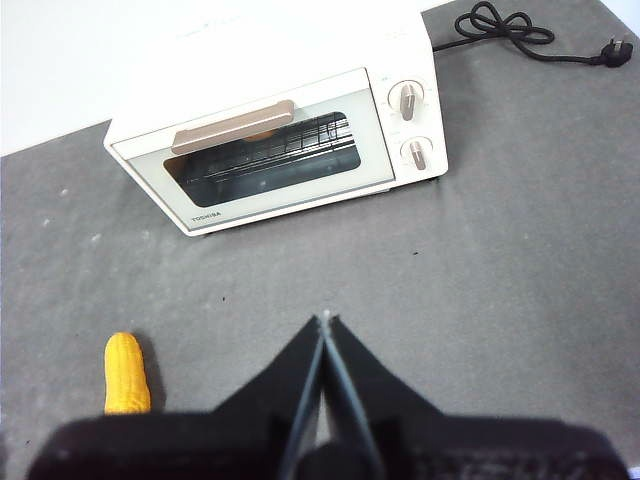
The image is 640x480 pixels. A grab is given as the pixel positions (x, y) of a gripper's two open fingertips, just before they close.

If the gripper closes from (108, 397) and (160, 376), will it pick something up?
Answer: Yes

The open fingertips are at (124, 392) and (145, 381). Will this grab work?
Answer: No

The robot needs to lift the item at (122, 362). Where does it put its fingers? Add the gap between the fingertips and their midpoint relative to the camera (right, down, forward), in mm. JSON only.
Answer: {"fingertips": [[107, 414], [156, 345]], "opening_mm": 88, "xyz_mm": [-227, 163, 527]}

